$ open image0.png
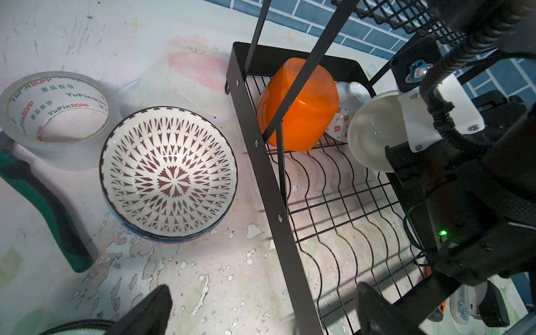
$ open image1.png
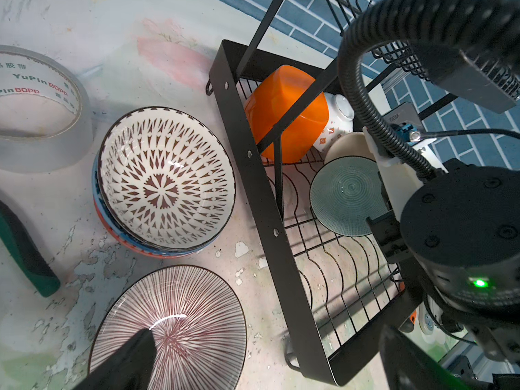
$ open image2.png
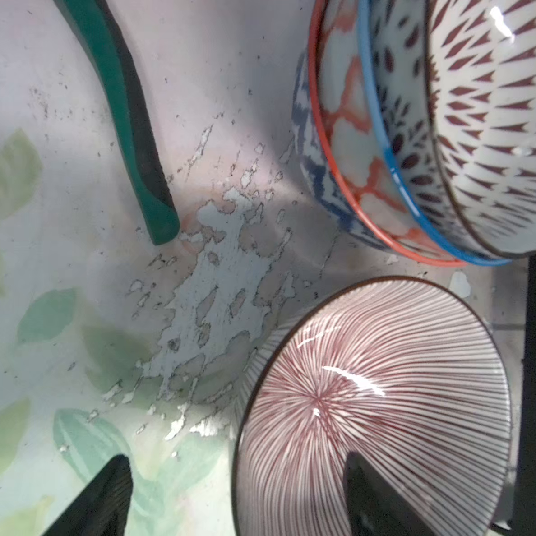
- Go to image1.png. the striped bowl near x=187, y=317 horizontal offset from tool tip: left by 3.0 in
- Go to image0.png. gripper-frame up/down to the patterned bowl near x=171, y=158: up by 0.7 in
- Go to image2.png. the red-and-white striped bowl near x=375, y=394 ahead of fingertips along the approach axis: 2.1 in
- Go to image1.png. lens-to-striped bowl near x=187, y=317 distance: 9.0 in
